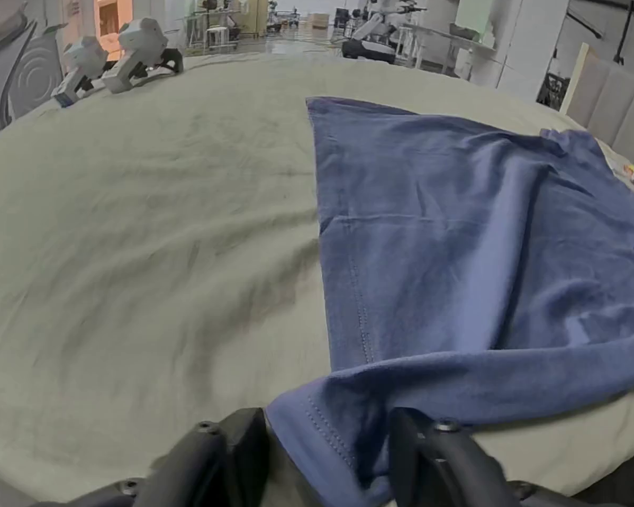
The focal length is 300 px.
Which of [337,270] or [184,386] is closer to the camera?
[184,386]

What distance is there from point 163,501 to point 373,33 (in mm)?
4506

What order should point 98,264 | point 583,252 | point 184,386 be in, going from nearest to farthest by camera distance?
point 184,386 → point 98,264 → point 583,252

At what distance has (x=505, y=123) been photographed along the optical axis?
19.91 inches

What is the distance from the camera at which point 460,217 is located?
0.216 meters

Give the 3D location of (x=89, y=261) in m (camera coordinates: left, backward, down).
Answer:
(0.145, -0.157, 0.002)

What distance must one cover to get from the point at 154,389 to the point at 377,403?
0.098m

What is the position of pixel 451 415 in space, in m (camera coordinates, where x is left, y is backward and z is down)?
(-0.065, -0.121, 0.078)

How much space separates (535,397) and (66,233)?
32.9 centimetres

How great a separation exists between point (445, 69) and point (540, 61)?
230.0 cm

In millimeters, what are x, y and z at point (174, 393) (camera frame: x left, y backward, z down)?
(60, -107, 57)

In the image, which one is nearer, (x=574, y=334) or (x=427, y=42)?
(x=574, y=334)

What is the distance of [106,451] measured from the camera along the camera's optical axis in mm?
83

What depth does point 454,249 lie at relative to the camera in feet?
0.614

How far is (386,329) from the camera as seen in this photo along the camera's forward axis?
0.458 feet

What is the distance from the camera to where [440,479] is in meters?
0.064

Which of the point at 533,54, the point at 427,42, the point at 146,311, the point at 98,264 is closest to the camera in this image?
the point at 146,311

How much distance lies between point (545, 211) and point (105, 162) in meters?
0.479

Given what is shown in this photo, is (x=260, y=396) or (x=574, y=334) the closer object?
(x=260, y=396)

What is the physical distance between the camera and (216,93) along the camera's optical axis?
431mm

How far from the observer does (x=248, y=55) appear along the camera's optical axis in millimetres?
787

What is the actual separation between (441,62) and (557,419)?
5.403 metres

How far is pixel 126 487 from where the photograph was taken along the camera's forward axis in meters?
0.058
